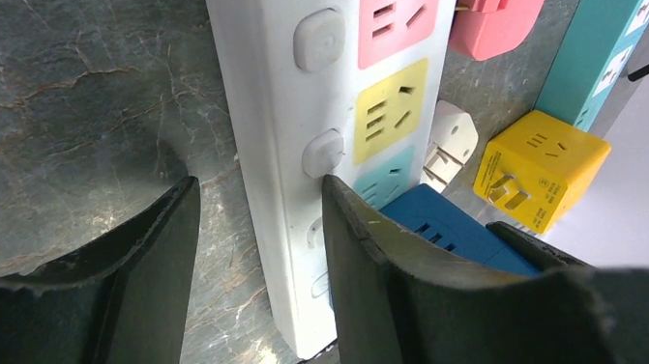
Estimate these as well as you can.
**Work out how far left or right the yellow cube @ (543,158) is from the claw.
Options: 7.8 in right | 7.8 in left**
7.8 in right

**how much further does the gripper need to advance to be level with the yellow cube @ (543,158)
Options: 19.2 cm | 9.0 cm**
9.0 cm

